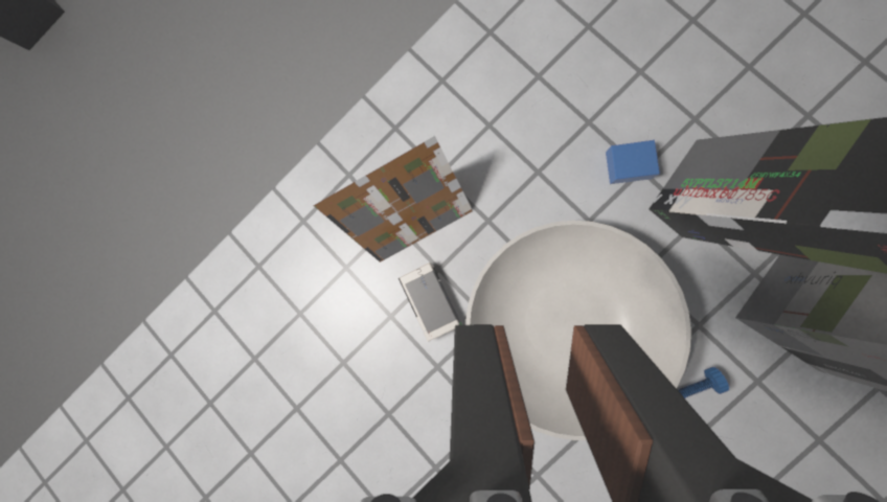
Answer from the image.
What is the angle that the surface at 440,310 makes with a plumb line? 90°
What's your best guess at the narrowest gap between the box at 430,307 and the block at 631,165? 161 mm
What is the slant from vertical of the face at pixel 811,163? 23°
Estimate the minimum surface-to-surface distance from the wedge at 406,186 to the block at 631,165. 114 mm
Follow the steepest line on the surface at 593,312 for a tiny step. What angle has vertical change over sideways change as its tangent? 0°
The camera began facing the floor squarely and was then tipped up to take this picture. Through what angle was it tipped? 8°
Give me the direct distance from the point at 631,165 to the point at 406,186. 176 mm
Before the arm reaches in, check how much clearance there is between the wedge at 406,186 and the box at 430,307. 21 mm
